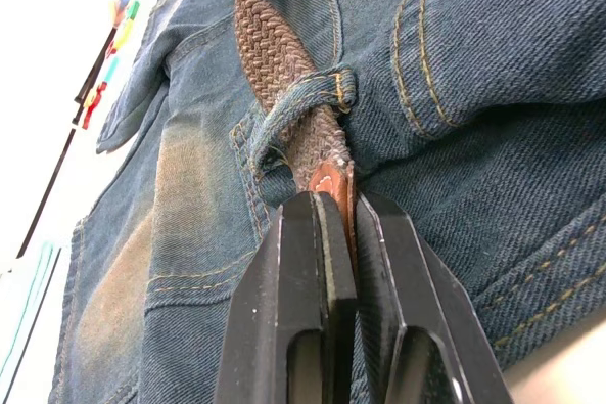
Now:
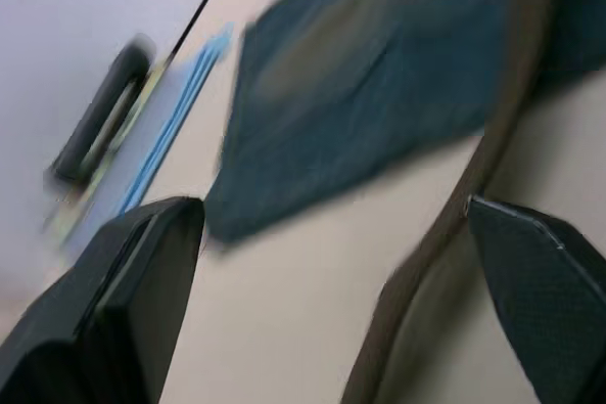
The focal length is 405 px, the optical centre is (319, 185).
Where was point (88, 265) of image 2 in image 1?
on the gripper
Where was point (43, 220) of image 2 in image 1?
out of view
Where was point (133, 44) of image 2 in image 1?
out of view
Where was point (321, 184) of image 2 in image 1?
out of view
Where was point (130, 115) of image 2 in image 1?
out of view
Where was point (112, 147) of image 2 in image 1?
out of view
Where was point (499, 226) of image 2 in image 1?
on the gripper
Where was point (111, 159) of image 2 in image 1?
out of view
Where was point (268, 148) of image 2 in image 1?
out of view
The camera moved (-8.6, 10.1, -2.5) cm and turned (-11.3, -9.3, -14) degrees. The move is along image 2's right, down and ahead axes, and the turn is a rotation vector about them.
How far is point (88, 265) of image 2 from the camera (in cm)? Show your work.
In image 1: it moves with the camera, so can't triangulate
Depth by eye ≈ 6.3 cm
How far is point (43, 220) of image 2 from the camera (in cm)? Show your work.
In image 1: out of view, so can't triangulate
Depth by eye ≈ 57.3 cm
